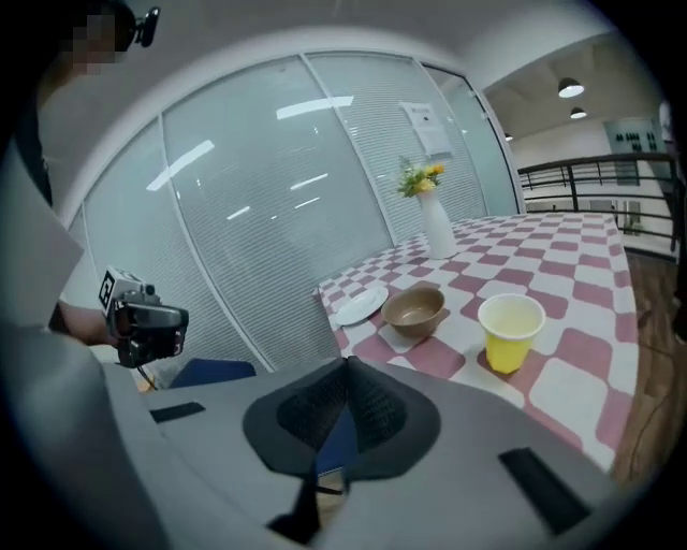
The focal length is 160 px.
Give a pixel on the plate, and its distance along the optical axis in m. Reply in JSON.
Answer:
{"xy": [362, 303], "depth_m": 0.479}

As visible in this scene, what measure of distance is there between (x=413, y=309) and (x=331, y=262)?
0.70m

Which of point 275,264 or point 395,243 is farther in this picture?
point 395,243

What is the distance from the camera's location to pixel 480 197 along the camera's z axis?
1206mm

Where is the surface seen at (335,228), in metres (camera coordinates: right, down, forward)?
(-0.068, -0.282, 0.940)

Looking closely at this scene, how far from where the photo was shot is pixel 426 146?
98.9 cm

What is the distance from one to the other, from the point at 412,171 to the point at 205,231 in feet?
3.54

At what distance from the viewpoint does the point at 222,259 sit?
2.649 feet

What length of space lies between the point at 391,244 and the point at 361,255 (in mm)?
221

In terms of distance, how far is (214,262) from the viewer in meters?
0.80

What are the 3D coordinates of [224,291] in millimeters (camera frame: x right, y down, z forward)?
(-726, 94, 836)

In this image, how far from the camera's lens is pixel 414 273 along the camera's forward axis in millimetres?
520

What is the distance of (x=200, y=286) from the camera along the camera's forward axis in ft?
2.58

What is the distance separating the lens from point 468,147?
3.629ft

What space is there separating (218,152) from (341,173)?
0.78m

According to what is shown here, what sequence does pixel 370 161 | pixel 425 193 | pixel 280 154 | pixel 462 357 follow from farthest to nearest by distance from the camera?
pixel 370 161 → pixel 280 154 → pixel 425 193 → pixel 462 357

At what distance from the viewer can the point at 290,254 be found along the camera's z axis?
2.958 feet

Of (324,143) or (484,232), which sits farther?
(324,143)
